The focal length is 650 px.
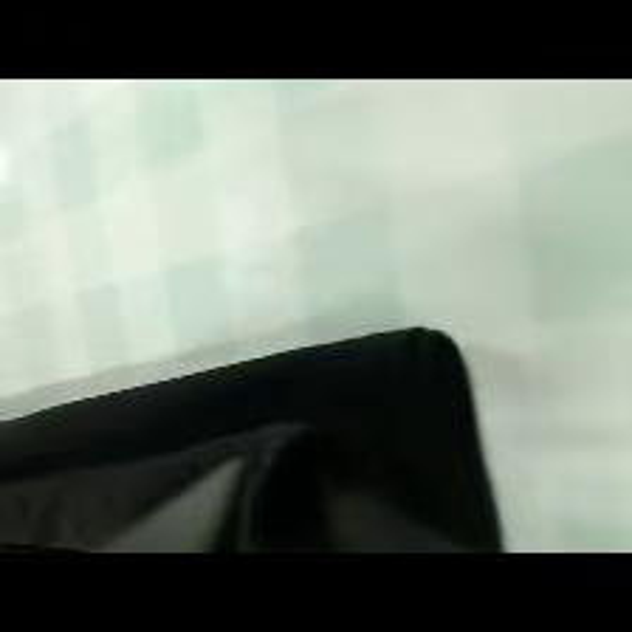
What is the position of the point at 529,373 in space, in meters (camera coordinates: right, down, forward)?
(0.068, 0.006, 0.173)

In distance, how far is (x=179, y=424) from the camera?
0.875 ft

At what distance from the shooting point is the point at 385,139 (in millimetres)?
190

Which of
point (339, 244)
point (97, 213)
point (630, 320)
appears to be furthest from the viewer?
point (97, 213)

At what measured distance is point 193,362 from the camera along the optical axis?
27.7 cm

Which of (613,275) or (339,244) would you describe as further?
(339,244)

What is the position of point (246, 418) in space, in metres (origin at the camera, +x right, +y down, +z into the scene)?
(-0.010, 0.025, 0.240)

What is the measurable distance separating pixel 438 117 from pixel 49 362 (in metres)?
0.27

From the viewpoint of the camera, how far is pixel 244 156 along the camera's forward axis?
232 millimetres

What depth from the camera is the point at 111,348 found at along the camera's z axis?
323 mm

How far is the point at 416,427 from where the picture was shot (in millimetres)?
194

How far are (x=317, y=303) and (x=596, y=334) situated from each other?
91 mm

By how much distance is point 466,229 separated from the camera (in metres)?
0.18

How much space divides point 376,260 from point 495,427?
0.200 ft

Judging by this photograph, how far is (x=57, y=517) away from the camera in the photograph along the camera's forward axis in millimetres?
335

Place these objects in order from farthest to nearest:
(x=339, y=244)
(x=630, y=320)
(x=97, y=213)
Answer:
(x=97, y=213)
(x=339, y=244)
(x=630, y=320)

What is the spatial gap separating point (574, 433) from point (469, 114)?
0.09 m

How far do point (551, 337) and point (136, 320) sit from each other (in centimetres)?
19.3

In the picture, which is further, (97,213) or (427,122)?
(97,213)

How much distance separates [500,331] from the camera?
0.579ft

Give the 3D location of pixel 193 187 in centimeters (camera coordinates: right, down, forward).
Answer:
(-3.2, -6.5, 25.6)

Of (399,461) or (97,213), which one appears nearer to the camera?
(399,461)

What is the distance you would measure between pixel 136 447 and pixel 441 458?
0.15 m
